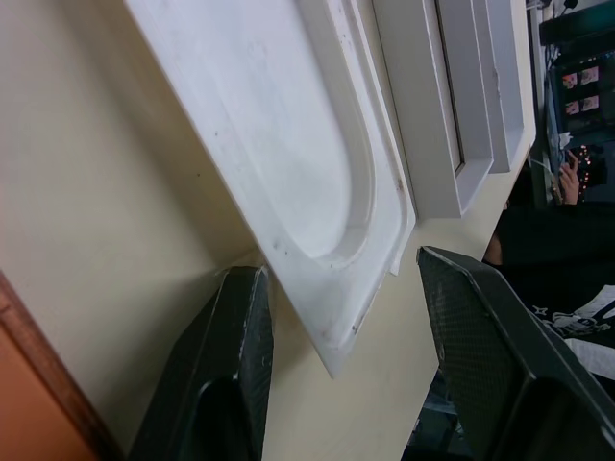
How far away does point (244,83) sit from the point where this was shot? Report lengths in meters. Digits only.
0.096
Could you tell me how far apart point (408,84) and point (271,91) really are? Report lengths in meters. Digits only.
0.092
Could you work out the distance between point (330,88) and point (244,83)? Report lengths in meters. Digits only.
0.042
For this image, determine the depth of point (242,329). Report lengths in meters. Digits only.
0.067
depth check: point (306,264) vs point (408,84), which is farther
point (408,84)
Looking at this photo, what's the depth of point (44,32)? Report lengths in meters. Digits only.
0.063
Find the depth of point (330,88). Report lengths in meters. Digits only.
0.128
